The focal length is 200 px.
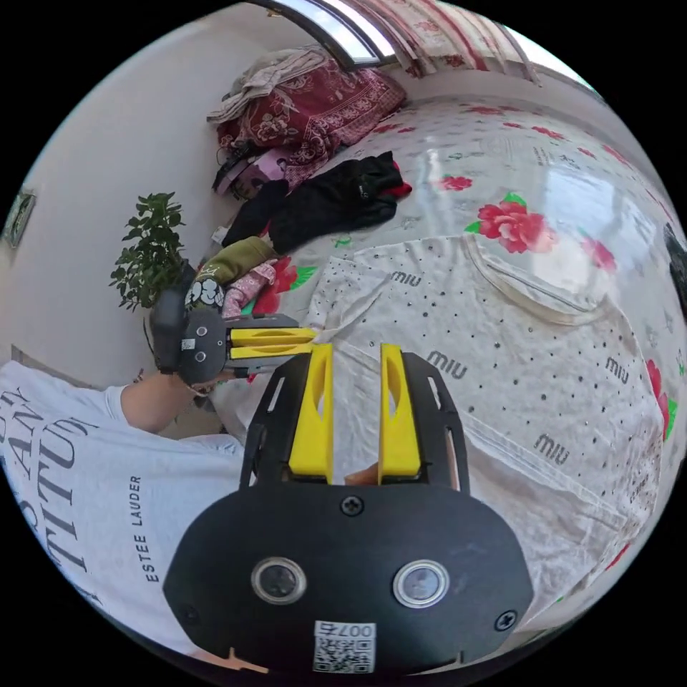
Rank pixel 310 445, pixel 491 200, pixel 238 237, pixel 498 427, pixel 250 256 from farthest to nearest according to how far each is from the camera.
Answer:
pixel 238 237, pixel 250 256, pixel 491 200, pixel 498 427, pixel 310 445

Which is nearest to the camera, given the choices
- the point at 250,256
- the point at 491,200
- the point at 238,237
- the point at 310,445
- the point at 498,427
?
the point at 310,445

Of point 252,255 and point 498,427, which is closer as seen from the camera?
point 498,427

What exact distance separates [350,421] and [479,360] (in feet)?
0.539

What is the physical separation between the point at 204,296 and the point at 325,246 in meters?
0.264

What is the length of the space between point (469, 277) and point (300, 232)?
37.4 cm

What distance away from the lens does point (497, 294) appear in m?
0.194

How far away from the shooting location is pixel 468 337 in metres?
0.200

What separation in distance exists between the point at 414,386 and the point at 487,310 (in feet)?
0.610

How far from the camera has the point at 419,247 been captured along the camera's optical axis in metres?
0.268

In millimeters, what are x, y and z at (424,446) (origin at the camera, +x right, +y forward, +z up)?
(29, 63, -33)

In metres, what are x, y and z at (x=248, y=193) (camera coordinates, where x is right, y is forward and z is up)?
(-0.446, 0.713, 0.744)

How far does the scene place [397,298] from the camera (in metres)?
0.261

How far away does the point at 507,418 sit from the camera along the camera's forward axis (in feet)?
0.504

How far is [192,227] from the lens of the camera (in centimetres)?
74.5

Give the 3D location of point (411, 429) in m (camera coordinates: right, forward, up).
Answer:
(0.026, 0.070, -0.029)

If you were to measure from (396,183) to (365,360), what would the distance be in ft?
1.179

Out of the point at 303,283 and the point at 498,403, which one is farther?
the point at 303,283

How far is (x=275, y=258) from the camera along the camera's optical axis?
1.478 ft

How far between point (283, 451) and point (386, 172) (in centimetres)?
49.2

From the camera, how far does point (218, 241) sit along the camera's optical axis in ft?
2.481

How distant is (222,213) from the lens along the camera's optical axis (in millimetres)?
805

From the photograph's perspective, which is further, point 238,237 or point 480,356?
point 238,237
